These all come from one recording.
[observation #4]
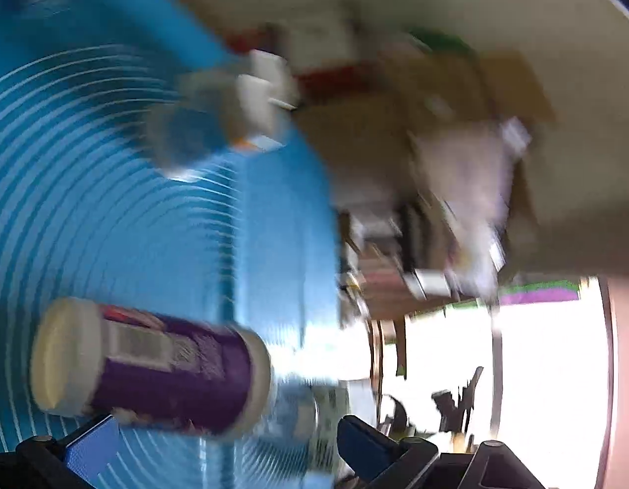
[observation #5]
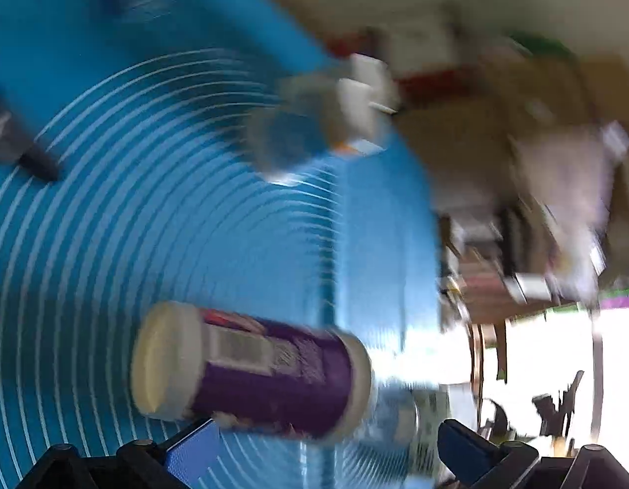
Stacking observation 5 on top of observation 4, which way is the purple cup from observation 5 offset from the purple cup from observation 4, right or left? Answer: Right
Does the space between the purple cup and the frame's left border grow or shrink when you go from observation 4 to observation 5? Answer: Grow
